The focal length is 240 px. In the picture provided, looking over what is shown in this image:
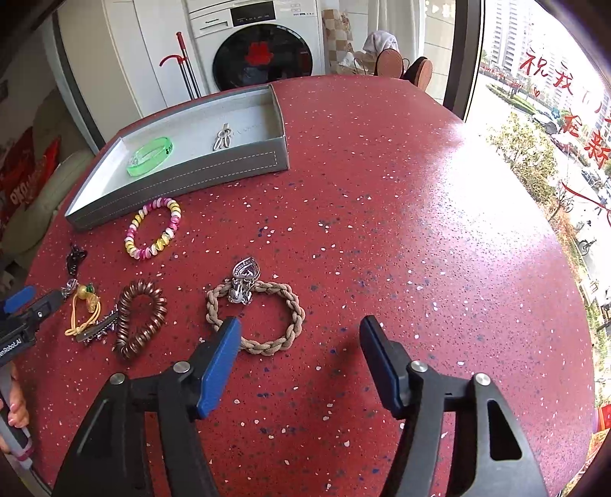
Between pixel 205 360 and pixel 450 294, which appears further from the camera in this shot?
pixel 450 294

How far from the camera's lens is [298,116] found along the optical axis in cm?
28.0

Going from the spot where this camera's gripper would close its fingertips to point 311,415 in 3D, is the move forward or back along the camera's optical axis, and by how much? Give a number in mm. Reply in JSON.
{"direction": "back", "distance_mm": 24}

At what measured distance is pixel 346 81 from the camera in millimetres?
372

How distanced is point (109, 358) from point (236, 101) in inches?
14.81

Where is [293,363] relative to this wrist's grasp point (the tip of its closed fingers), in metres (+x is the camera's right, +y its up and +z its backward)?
(-0.004, -0.020, 0.008)

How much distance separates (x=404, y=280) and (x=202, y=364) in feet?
0.410

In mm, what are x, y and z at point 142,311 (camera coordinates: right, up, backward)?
(-117, -37, -145)

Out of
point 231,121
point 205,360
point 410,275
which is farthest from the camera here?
point 231,121

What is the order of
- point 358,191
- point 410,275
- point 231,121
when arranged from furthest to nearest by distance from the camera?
1. point 231,121
2. point 358,191
3. point 410,275

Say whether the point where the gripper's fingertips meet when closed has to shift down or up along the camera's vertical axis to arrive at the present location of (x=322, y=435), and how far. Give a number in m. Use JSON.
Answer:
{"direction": "down", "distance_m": 0.054}

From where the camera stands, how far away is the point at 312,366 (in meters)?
0.119

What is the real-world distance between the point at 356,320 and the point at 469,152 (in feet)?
0.873

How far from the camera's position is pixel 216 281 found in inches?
6.05

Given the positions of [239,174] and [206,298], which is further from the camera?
[239,174]

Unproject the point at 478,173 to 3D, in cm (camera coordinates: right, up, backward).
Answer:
(20.3, 9.9, -19.5)

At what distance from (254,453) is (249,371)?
0.050 metres

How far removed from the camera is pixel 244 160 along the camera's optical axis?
0.626 feet

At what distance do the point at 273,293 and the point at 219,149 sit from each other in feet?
0.638

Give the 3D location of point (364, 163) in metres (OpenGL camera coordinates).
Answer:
(0.063, 0.094, -0.207)

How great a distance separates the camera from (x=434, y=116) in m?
0.271

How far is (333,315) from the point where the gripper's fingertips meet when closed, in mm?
20

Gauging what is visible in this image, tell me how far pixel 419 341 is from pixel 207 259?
152 millimetres

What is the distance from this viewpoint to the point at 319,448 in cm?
9.4

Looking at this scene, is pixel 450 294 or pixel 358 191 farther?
pixel 358 191

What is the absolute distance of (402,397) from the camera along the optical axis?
0.209 ft

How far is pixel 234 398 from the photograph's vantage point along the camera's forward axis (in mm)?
112
